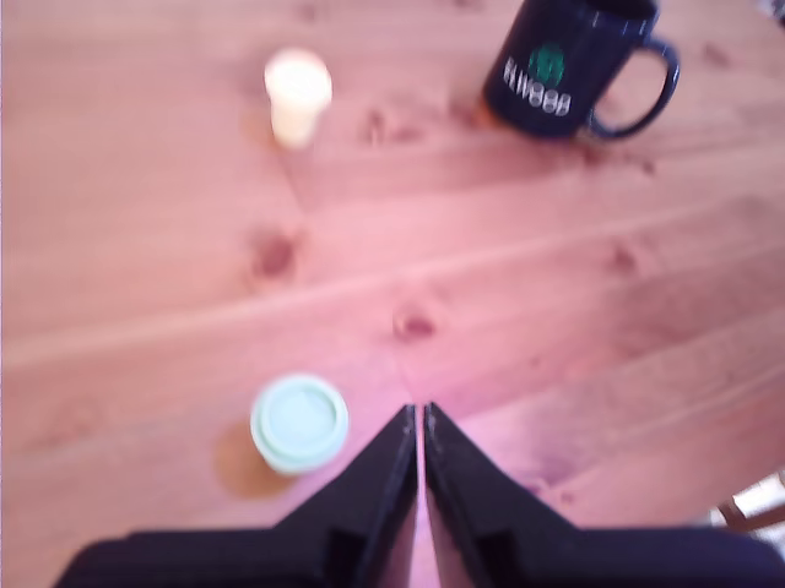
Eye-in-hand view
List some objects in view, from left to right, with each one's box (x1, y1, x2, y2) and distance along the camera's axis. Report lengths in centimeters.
- light green round lid: [250, 375, 348, 474], 21.4 cm
- cream plastic cup: [264, 49, 332, 148], 31.0 cm
- dark blue mug: [483, 0, 680, 138], 35.7 cm

